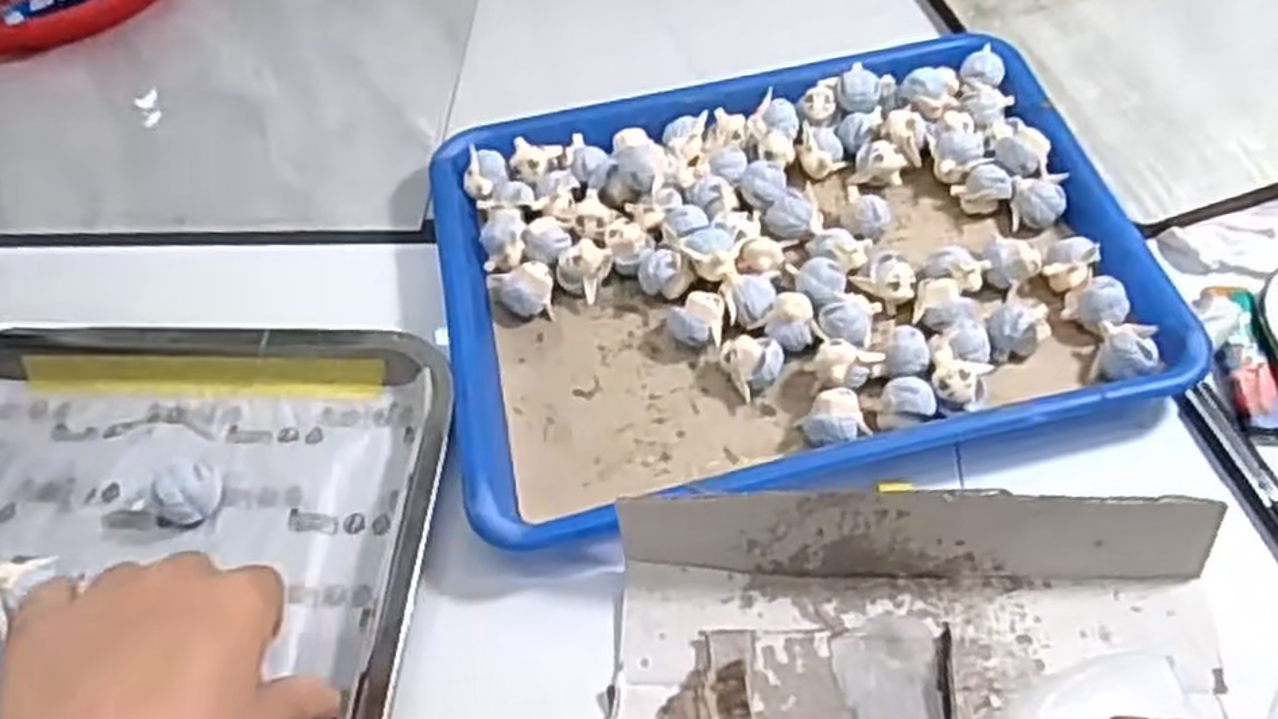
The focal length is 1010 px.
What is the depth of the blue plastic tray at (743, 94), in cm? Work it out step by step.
Opposite edges: (453, 436), (1180, 293)
Real size ~ 36.9 cm
Size in pixels = sqrt((1180 - 453)**2 + (436 - 293)**2) = 741 px
Depth = focal length * real size / size in pixels = 1010 * 36.9 / 741 = 50.3 cm
